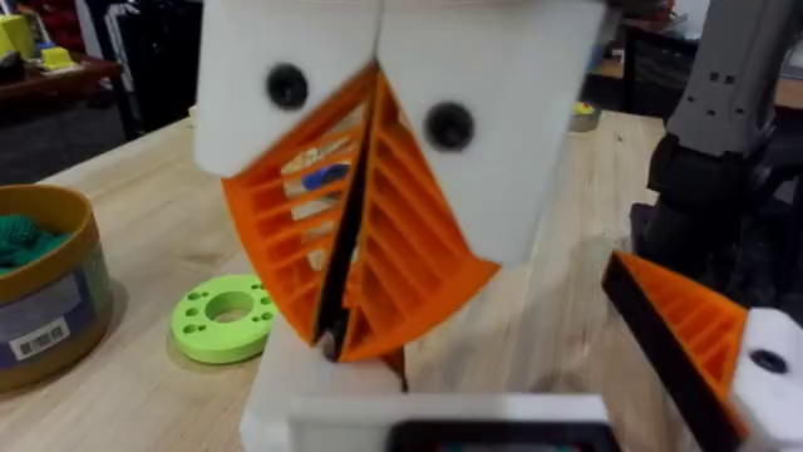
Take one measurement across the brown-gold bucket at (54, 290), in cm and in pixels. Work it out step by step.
Real span ≈ 14.4 cm
Edge pixels: (55, 187), (55, 372)
Apparent span = 372 - 187 = 185 px
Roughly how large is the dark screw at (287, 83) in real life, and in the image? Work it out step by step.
Real span ≈ 1.2 cm
Edge pixels: (287, 64), (287, 109)
Apparent span = 109 - 64 = 45 px
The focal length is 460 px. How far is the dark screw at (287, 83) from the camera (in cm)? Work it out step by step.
Distance = focal length × real span / apparent span = 460 × 1.2 / 45 = 12.3 cm
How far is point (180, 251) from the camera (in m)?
0.46
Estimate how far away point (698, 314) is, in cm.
16.8
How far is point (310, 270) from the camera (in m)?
0.16
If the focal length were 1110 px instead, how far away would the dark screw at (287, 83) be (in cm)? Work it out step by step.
Distance = focal length × real span / apparent span = 1110 × 1.2 / 45 = 29.6 cm
